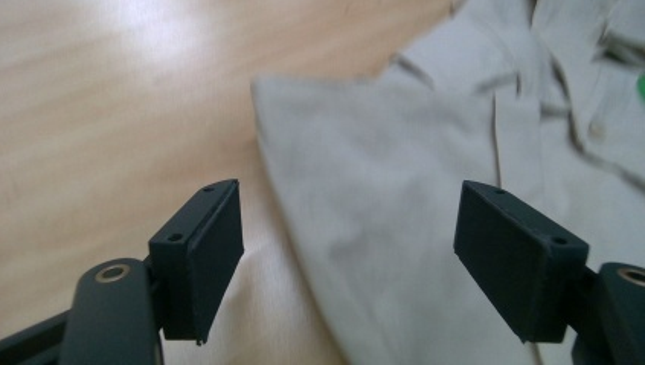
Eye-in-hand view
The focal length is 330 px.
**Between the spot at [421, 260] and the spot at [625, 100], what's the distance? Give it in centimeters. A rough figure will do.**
18 centimeters

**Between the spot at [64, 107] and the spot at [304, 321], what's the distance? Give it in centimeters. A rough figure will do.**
15 centimeters

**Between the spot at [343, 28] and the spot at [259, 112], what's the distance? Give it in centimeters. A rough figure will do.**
10 centimeters

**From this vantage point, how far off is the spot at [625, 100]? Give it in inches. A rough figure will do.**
8 inches

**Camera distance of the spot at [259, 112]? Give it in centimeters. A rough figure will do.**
15 centimeters

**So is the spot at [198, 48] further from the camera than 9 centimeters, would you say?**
yes

